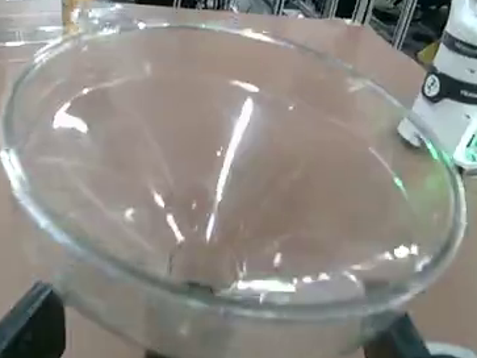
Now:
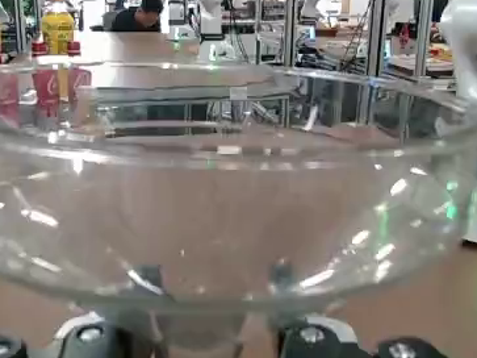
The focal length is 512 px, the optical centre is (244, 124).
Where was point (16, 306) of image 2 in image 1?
hidden
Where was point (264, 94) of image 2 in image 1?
moved
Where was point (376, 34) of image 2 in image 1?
out of view
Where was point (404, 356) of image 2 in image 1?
on the gripper
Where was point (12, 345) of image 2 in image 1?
on the gripper
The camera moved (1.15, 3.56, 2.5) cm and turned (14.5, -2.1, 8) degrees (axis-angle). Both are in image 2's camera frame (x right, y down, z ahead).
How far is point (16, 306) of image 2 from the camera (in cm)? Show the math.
Same point in image 1: hidden, so can't triangulate
Estimated depth ≈ 62.0 cm
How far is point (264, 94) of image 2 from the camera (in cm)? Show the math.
Same point in image 1: it moved, so can't triangulate
Estimated depth ≈ 22.3 cm
